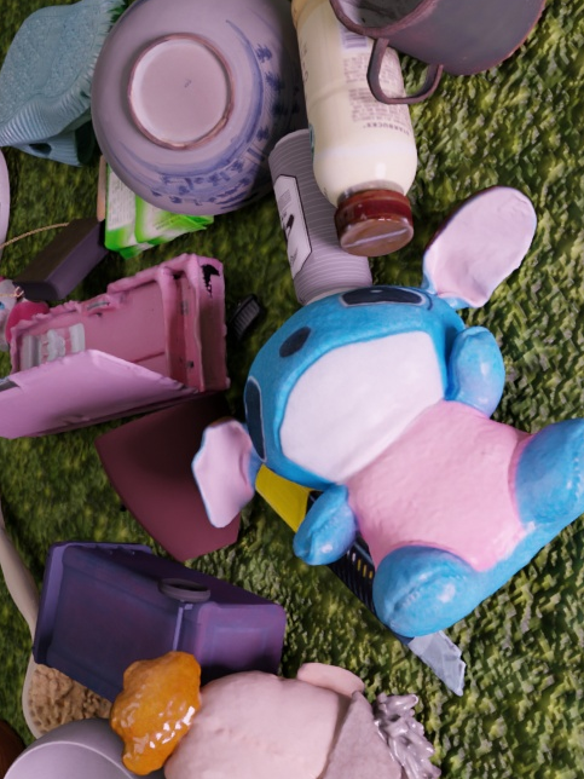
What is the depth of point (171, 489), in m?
0.656
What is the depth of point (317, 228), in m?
0.619
